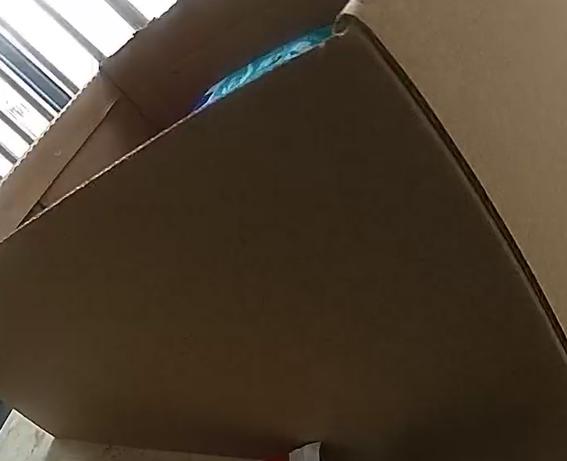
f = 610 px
lens-to-spot at (186,36) distance - 13 inches
est. distance the spot at (139,95) to the spot at (388,120) - 13 inches
the spot at (456,151) depth - 3 inches
the spot at (149,45) distance from lens - 14 inches
the spot at (18,66) range from camera - 43 inches
